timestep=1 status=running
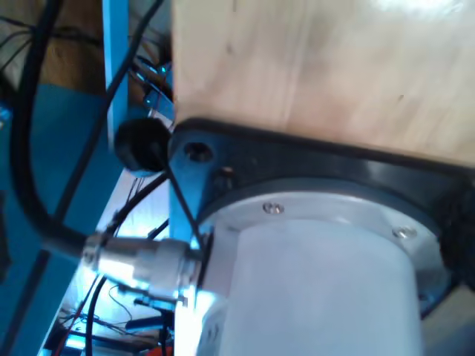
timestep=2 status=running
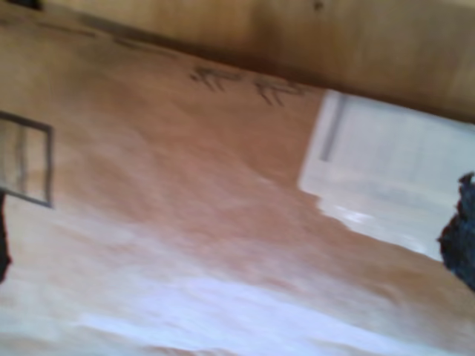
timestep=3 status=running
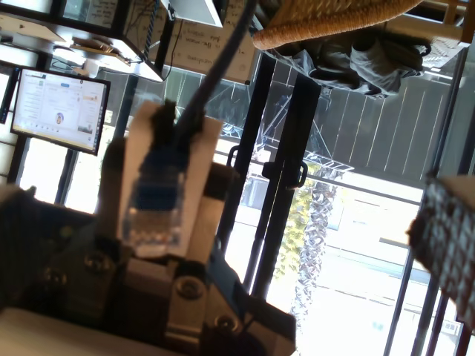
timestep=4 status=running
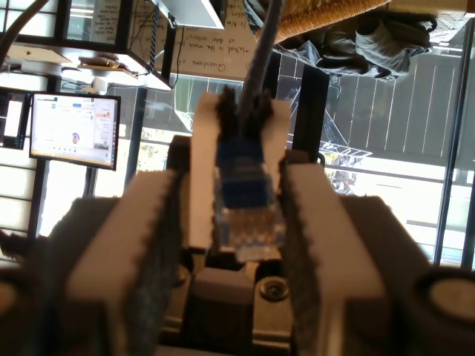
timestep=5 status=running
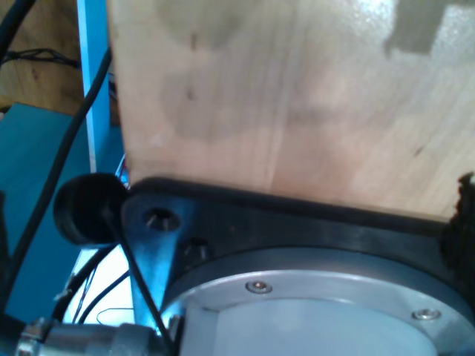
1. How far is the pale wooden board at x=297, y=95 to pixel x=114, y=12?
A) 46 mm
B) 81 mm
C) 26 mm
A) 46 mm
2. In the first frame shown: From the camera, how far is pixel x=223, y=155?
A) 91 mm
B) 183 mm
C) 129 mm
B) 183 mm
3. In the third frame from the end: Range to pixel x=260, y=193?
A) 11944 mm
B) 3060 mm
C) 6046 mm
B) 3060 mm
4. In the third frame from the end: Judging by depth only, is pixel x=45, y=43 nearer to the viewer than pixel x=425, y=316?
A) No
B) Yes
B) Yes
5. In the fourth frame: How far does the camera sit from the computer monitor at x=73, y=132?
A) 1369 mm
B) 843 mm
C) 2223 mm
C) 2223 mm
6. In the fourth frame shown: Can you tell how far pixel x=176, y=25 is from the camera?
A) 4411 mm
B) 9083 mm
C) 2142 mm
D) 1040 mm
C) 2142 mm
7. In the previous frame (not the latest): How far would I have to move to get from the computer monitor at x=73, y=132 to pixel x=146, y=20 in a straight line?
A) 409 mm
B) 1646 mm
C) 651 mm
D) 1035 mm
C) 651 mm
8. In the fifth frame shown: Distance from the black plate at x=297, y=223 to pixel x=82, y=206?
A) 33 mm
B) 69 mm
B) 69 mm
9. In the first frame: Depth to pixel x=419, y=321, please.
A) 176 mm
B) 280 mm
A) 176 mm
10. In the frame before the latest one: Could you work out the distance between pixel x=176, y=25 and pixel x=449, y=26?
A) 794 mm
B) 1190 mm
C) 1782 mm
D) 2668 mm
B) 1190 mm
